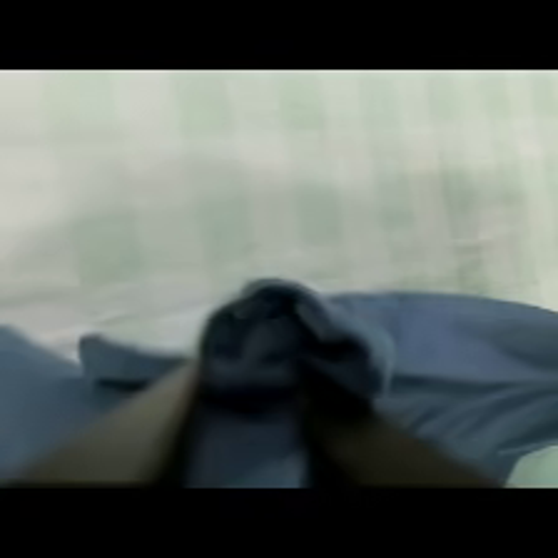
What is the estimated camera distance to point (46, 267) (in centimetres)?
30.9

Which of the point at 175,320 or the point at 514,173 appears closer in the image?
the point at 175,320

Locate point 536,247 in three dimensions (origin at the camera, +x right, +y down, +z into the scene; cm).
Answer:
(25.4, -3.7, 54.8)

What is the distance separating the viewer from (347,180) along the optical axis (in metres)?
0.428

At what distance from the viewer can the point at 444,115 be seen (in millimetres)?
494

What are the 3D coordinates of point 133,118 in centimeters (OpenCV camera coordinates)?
(-7.2, -9.7, 34.2)

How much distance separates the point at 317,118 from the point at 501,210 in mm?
209

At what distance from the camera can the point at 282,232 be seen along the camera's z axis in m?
0.393

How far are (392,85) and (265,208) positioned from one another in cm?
16.2

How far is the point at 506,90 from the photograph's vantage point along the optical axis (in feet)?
1.778

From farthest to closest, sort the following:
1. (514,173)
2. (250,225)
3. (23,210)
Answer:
(514,173)
(250,225)
(23,210)

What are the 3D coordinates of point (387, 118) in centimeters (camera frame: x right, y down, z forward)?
(9.7, -13.0, 45.5)

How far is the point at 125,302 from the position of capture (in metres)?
0.330

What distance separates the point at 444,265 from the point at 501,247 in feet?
0.254

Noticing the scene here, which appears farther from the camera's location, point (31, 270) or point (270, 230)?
point (270, 230)

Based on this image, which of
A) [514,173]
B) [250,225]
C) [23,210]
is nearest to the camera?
[23,210]

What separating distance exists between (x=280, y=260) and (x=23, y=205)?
160 millimetres

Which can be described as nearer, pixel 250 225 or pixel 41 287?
pixel 41 287

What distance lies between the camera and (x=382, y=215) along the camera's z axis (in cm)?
44.5

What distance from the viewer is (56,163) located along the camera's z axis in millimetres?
315

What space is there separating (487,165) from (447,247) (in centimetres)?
9.5

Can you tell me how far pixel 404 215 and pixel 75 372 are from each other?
27.3cm

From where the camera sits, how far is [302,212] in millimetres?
404
